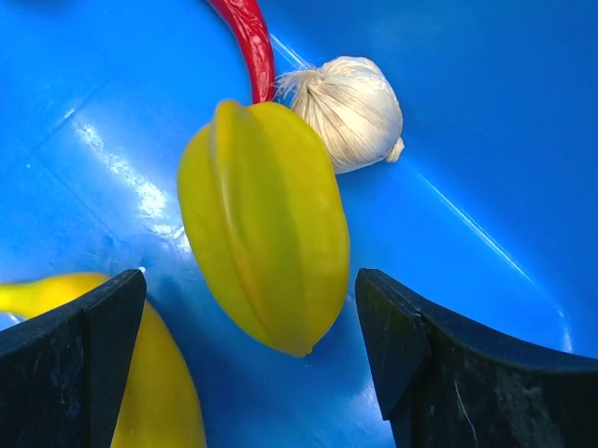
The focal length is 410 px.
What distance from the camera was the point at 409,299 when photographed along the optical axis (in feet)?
0.367

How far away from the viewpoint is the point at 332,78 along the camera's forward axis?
0.504 ft

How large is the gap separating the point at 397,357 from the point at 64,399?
0.080 meters

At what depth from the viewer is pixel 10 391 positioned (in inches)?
2.59

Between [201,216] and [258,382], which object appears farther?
[258,382]

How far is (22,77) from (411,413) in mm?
210

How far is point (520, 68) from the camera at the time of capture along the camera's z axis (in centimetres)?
13.0

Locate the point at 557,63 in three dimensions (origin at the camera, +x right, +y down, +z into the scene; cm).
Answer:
(7.4, -4.6, 12.2)

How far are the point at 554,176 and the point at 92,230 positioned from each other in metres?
0.185

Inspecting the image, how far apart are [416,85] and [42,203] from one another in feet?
0.551

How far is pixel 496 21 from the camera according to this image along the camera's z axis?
0.125 meters

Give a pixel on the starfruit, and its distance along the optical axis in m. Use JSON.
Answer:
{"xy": [263, 224], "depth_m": 0.123}

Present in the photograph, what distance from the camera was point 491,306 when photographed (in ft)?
0.613

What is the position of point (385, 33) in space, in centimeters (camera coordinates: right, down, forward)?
(3.2, -7.2, 15.6)

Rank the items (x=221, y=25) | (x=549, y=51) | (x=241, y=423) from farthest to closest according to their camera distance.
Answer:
(x=221, y=25) > (x=241, y=423) > (x=549, y=51)

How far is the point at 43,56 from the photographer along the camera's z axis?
0.181 metres

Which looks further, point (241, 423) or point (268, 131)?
point (241, 423)

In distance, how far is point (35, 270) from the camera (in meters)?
0.169
